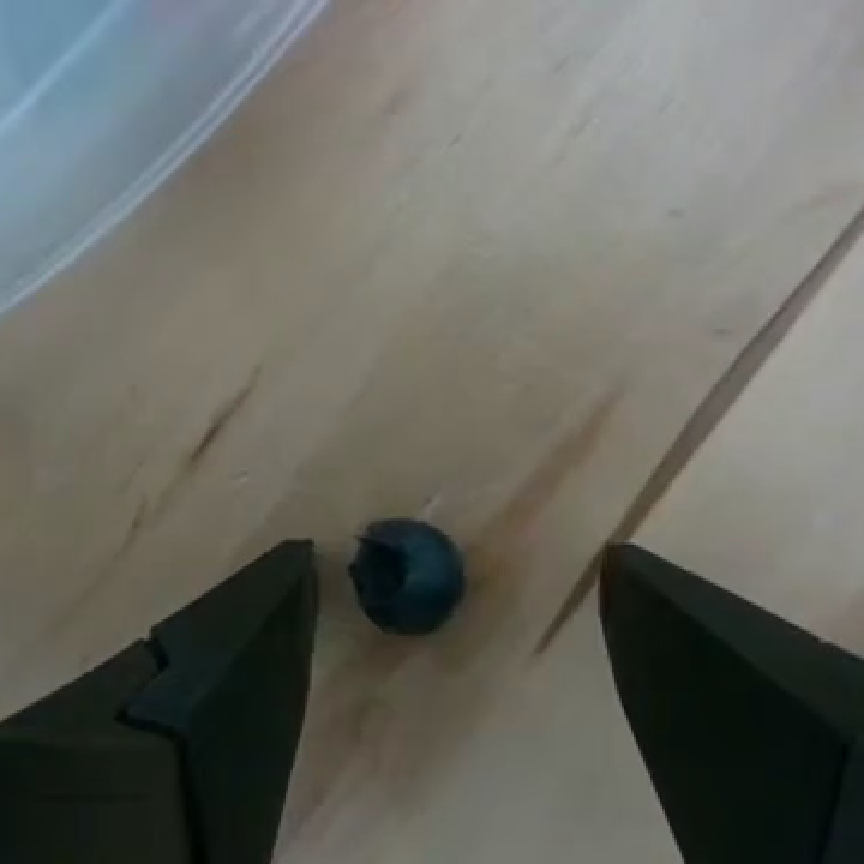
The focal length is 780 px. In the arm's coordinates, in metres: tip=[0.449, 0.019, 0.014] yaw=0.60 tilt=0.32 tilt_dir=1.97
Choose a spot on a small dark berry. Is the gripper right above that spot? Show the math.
Small dark berry: pixel (406, 577)
Going straight down, the gripper lands at: (460, 575)
Error right in the picture ≈ -0.009 m
Error up in the picture ≈ 0.000 m
Picture right, in the arm's axes = (cos(yaw), sin(yaw)) = (cos(0.60), sin(0.60)) = (0.825, 0.565)
Picture up, in the arm's axes = (-sin(yaw), cos(yaw)) = (-0.565, 0.825)
Move = error right * picture right + error up * picture up = -0.009 * (0.825, 0.565) + 0.000 * (-0.565, 0.825) = (-0.007, -0.005) m
Goal = tip + move = (0.449, 0.019) + (-0.007, -0.005) = (0.442, 0.014) m
Length of the move = sqrt((-0.007)^2 + (-0.005)^2) = 0.009 m
Lined up (within 0.02 m)? 0.009 < 0.02, so yes
